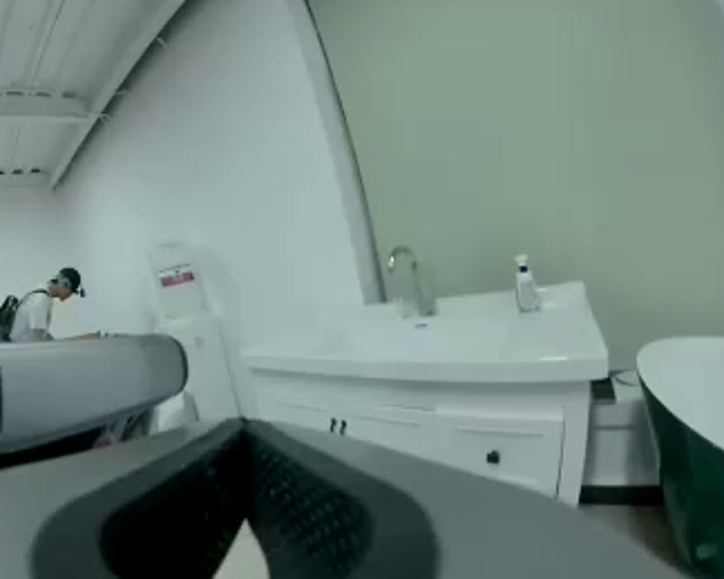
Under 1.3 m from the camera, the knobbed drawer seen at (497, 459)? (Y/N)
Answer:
Y.
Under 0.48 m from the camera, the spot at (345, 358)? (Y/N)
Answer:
N.
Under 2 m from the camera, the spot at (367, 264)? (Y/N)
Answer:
Y.
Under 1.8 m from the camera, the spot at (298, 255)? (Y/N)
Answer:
Y.
